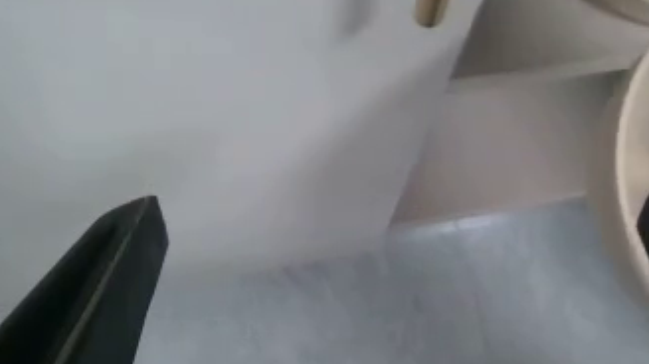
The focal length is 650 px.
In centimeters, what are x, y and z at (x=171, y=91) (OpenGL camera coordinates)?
(-7.0, 4.1, -30.7)

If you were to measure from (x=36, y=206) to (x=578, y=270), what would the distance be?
2.138 ft

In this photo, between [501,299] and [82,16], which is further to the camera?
[501,299]

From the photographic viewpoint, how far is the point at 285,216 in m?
0.526

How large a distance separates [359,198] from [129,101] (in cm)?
24.4

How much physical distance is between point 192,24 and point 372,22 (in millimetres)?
76

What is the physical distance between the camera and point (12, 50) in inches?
10.10

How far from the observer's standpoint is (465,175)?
711mm

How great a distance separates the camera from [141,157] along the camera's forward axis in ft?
1.209

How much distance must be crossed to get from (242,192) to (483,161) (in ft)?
1.153

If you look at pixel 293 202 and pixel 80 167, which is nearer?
pixel 80 167

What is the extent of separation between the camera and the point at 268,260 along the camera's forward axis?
650 mm

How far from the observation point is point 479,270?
80.2 centimetres

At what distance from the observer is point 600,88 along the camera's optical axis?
757 mm

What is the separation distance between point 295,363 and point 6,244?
0.383 meters

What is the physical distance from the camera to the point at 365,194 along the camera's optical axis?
0.514 meters

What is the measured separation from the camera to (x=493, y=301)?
78.7 cm

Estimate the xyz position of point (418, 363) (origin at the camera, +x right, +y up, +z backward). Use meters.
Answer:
(0.113, -0.217, -0.753)

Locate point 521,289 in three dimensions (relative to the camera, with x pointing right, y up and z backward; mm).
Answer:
(249, -136, -795)

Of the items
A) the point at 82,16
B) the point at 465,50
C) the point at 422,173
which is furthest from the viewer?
the point at 422,173

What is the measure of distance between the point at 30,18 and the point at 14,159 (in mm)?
123

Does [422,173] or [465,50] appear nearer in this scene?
[465,50]

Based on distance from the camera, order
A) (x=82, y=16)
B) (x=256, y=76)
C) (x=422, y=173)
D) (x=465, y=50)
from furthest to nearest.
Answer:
1. (x=422, y=173)
2. (x=465, y=50)
3. (x=256, y=76)
4. (x=82, y=16)
